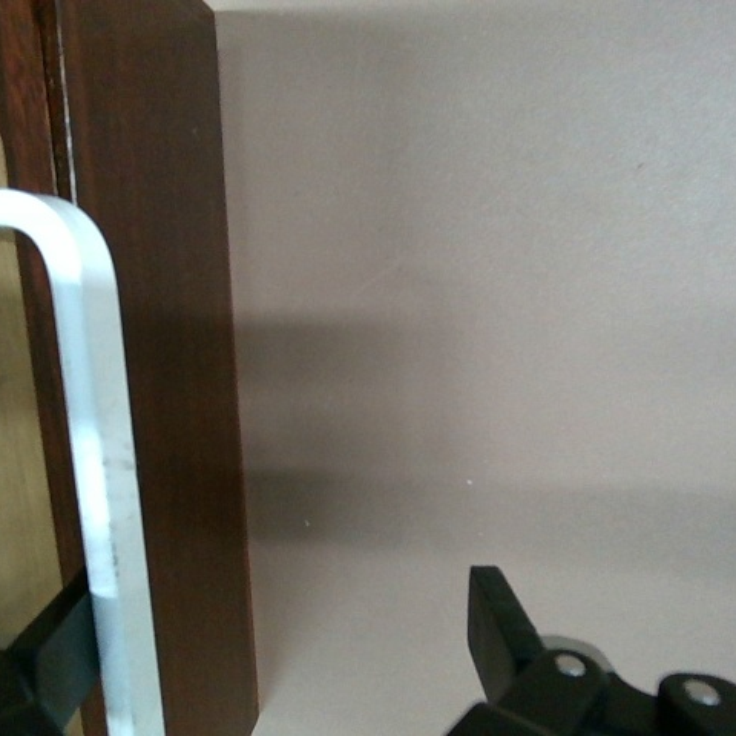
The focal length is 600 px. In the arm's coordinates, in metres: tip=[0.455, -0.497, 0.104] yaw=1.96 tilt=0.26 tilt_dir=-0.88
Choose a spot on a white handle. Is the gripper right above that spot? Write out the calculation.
White handle: at (69, 241)
Going straight down, the gripper lands at: (371, 467)
Gap right in the image ~ -0.032 m
Gap up in the image ~ 0.096 m
Image right, in the arm's axes = (cos(yaw), sin(yaw)) = (cos(1.96), sin(1.96)) = (-0.379, 0.925)
Image up, in the arm's axes = (-sin(yaw), cos(yaw)) = (-0.925, -0.379)
Move = gap right * image right + gap up * image up = -0.032 * (-0.379, 0.925) + 0.096 * (-0.925, -0.379) = (-0.077, -0.066) m
Goal = tip + move = (0.455, -0.497) + (-0.077, -0.066) = (0.378, -0.563) m
Length of the move = sqrt((-0.077)**2 + (-0.066)**2) = 0.101 m
Lined up (within 0.02 m)? 0.101 >= 0.02, so no
